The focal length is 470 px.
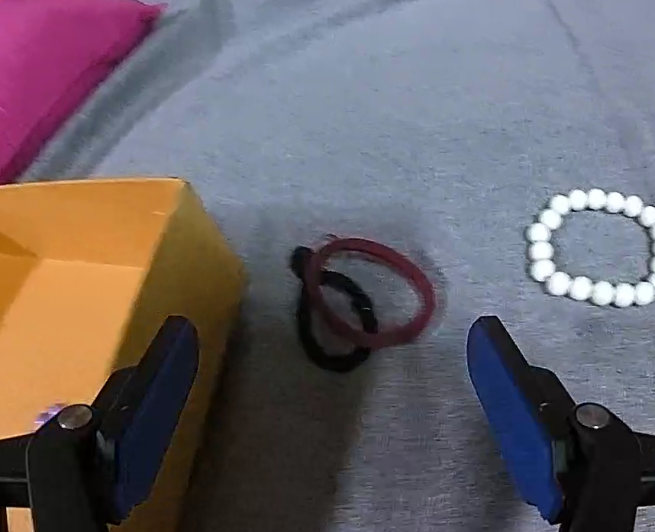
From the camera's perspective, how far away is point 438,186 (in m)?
0.22

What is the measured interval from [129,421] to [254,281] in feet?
0.45

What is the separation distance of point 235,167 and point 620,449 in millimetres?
248

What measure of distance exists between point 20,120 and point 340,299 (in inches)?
10.79

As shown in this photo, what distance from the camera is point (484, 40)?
302 mm

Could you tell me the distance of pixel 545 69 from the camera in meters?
0.26

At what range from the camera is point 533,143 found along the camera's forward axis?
22.2cm

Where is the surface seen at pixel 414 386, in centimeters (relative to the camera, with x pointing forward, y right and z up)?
(16.7, 3.2, -4.5)

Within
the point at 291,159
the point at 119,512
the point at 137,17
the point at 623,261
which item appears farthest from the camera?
the point at 137,17

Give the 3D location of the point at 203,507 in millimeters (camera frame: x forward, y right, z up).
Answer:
(152, -45, -90)

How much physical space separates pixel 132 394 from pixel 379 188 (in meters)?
0.17

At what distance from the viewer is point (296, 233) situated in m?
0.23

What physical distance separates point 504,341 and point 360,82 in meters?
0.24

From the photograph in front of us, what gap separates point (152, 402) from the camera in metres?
0.09

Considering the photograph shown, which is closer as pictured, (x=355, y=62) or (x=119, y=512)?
(x=119, y=512)

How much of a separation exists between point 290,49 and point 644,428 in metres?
0.36

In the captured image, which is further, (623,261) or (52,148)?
(52,148)

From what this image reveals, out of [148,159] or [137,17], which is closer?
[148,159]

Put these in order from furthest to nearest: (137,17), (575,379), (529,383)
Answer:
(137,17), (575,379), (529,383)

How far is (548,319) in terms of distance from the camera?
0.17 m

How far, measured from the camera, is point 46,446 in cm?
6.9

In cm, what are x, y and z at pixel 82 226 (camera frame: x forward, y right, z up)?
(20.1, -11.6, 1.6)

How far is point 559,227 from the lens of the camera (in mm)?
189
